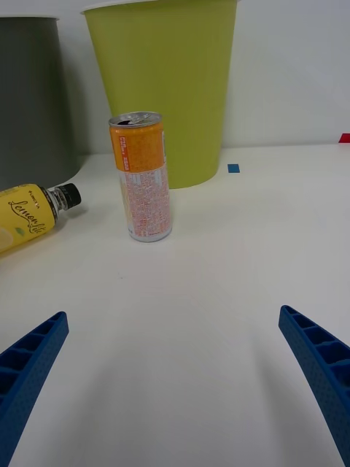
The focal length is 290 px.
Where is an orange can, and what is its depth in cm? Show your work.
Position in the image: (143, 177)
Edge pixels: (134, 112), (147, 242)
Size in the image = √((147 - 134)² + (242 - 112)²) = 131 px
True size ≈ 13.8 cm
Distance from the camera = focal length · true size / size in the image = 290 · 13.8 / 131 = 30.5 cm
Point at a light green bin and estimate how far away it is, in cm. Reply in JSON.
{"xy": [169, 80], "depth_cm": 34.5}
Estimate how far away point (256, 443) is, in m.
0.165
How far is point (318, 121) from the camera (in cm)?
54.2
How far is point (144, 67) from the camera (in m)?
0.336
